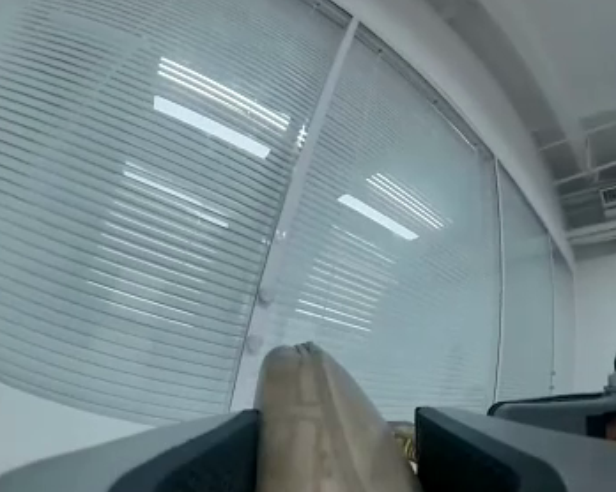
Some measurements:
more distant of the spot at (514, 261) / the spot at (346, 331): the spot at (514, 261)
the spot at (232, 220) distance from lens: 586mm
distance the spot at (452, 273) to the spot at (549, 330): 1483mm
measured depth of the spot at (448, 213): 1022mm
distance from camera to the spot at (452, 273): 938mm
